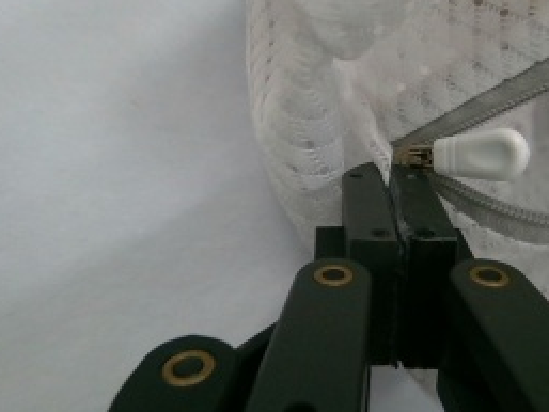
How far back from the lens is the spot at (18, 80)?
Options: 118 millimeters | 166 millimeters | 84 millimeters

118 millimeters

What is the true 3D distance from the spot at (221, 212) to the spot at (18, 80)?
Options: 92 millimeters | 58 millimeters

58 millimeters

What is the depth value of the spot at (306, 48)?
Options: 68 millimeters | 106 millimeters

106 millimeters

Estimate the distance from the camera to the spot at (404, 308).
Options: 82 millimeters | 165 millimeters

82 millimeters

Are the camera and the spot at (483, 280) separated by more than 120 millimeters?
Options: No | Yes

No

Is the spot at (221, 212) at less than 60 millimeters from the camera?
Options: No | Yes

No

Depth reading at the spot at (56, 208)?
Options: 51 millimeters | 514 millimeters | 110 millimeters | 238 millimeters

110 millimeters

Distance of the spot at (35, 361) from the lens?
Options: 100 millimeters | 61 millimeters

100 millimeters

